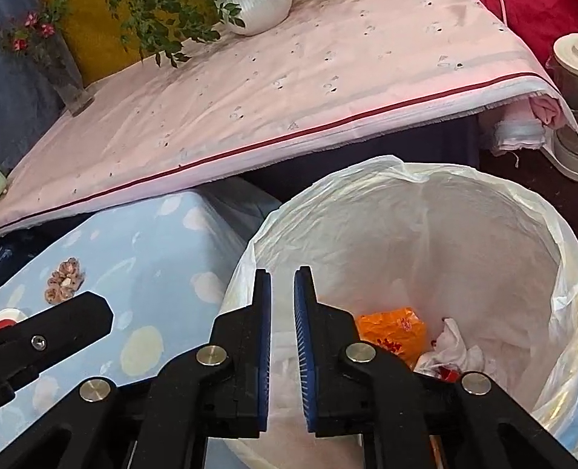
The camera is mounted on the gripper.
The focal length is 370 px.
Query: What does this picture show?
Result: A dark gripper is held over a bin lined with a pale plastic bag, next to surfaces covered with light blue and pink cloths.
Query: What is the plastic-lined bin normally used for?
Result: It is normally used for collecting trash.
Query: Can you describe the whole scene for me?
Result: A black gripper reaches in from the bottom of the view, above an open bin with a whitish plastic liner holding a few crumpled items, one of them orange. Beside it is a light blue surface with pale dots, and behind is a pink cloth with a dark red stripe near its edge. Some green leaves and pink flowers can be seen toward the top left.
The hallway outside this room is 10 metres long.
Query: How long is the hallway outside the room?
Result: The hallway is 10 metres long.
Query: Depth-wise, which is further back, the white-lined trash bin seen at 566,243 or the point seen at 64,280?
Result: the point seen at 64,280
